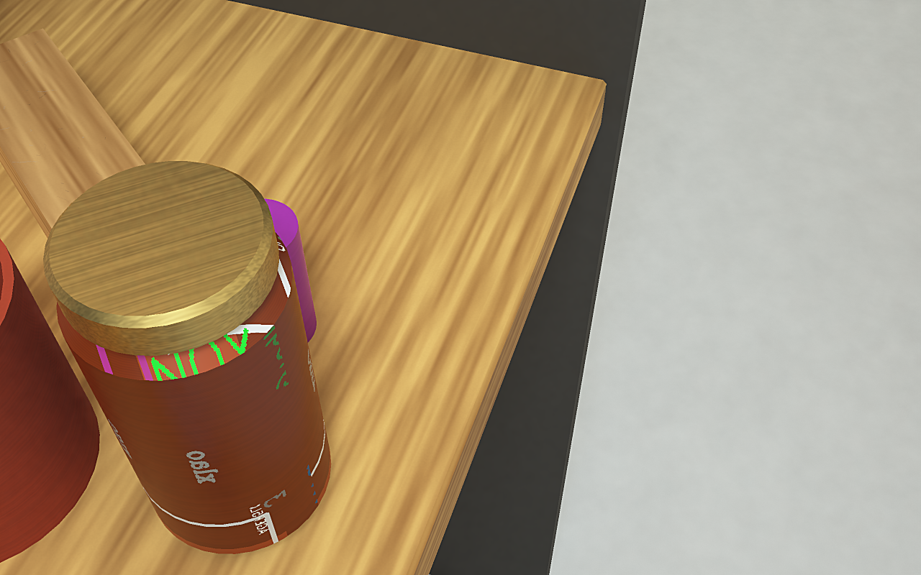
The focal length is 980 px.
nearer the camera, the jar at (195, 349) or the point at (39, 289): jar at (195, 349)
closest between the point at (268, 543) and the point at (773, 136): point at (268, 543)
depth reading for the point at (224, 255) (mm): 237
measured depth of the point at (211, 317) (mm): 231
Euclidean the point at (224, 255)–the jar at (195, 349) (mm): 24
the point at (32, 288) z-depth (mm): 394
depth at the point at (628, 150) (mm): 1436
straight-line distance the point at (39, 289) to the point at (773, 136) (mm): 1259
